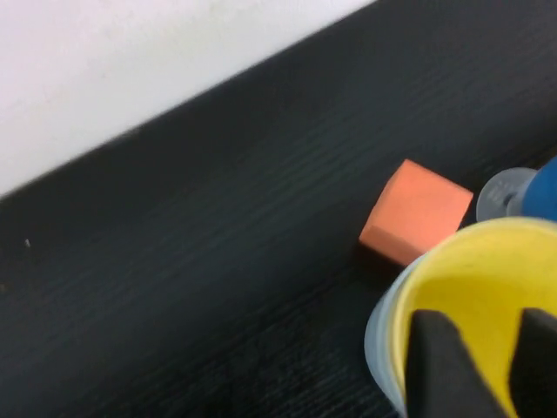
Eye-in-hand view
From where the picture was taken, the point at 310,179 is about 0.33 metres away.
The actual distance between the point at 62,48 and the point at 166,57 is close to 0.06 metres.
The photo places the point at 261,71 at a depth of 0.35 metres.
